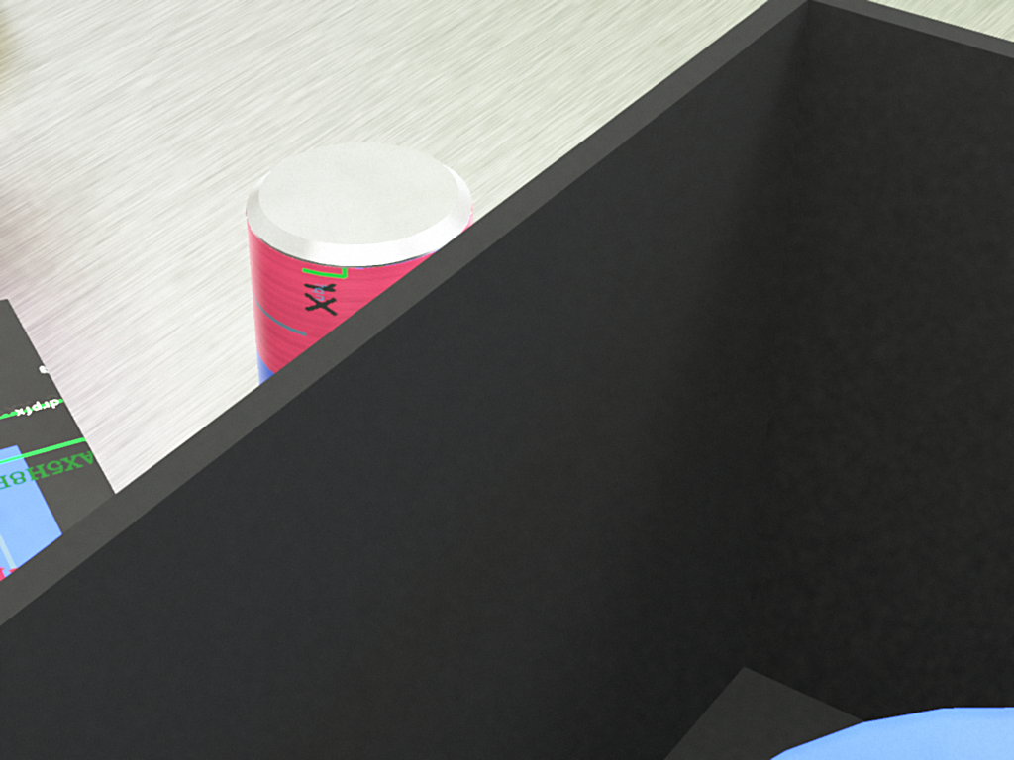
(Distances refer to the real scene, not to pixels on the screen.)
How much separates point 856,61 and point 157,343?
1.123ft

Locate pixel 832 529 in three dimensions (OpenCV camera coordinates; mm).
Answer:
(89, 41, 593)

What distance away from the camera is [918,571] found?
0.582 meters

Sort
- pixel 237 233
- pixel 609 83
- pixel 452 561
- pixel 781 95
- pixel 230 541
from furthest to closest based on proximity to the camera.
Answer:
pixel 609 83 > pixel 237 233 > pixel 781 95 > pixel 452 561 > pixel 230 541

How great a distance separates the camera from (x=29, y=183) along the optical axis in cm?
86.7

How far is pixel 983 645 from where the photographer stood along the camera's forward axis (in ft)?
1.909

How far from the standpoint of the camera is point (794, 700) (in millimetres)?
629

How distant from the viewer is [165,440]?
0.732 metres

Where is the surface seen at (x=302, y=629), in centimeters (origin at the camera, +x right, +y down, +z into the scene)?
(-3.9, 4.8, 41.4)

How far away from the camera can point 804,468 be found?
1.928 feet

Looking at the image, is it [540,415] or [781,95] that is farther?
[781,95]

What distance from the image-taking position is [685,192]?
19.37 inches

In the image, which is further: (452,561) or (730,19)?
(730,19)

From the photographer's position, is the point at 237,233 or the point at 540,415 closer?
the point at 540,415

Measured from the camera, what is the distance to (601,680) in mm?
550

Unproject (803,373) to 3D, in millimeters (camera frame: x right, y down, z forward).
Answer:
(78, -2, 571)

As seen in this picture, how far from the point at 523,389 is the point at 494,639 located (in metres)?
0.065

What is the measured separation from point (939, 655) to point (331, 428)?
256mm

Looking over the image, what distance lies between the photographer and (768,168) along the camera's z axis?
528 millimetres

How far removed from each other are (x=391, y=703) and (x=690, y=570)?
5.60 inches

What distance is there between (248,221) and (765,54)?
18.4 cm

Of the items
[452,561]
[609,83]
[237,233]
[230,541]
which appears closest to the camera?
[230,541]

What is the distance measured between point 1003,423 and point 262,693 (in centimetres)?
22.1
